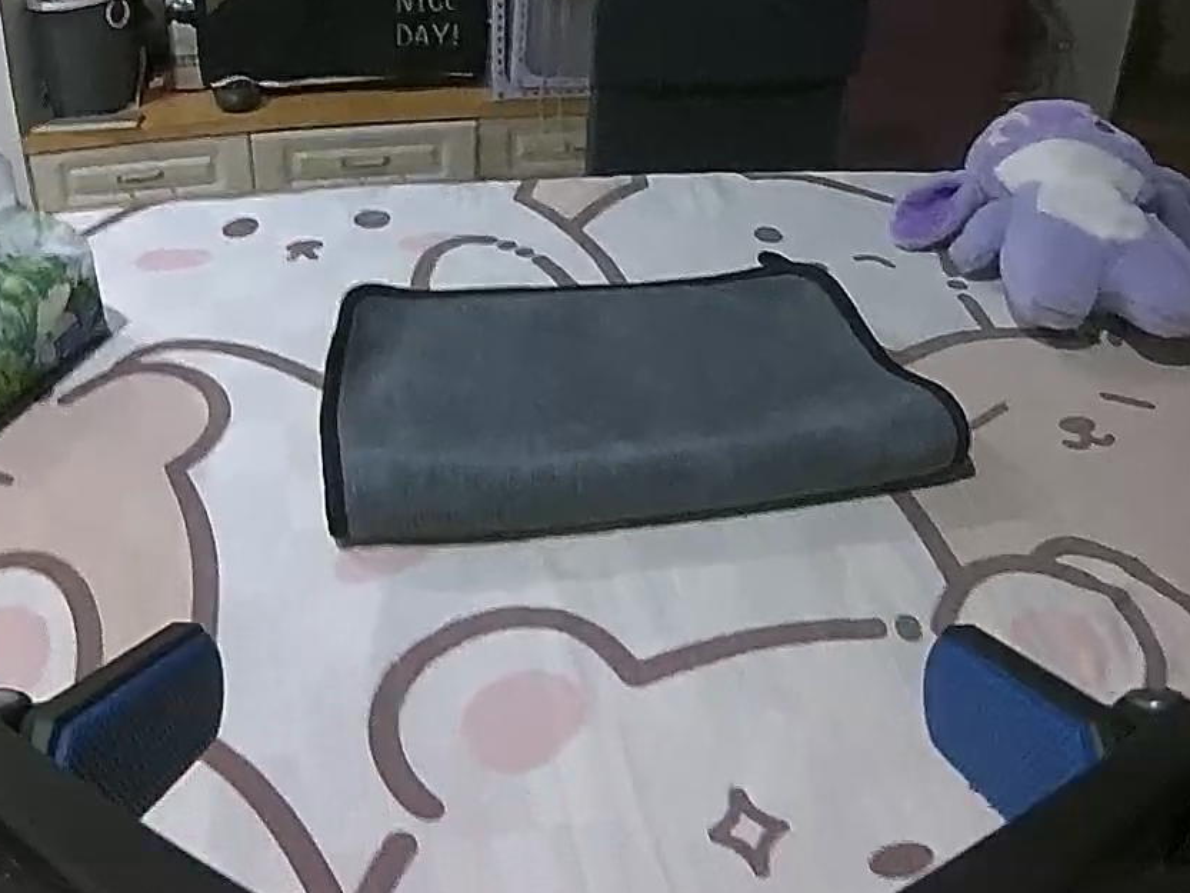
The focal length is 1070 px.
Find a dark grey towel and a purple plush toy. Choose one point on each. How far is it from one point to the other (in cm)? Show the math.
Dark grey towel: pixel (619, 406), depth ≈ 52.1 cm
Purple plush toy: pixel (1070, 237), depth ≈ 60.3 cm
Gap across the image ≈ 30.1 cm
Depth gap = 60.3 − 52.1 = 8.2 cm
Distance = √(gap across the image² + depth gap²) = √(30.1² + 8.2²) = 31.2 cm
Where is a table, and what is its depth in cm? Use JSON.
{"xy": [577, 659], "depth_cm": 40.9}
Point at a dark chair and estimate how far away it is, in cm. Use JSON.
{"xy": [735, 30], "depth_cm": 133.8}
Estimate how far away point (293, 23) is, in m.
2.127
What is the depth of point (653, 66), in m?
1.337
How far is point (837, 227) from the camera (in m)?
0.719
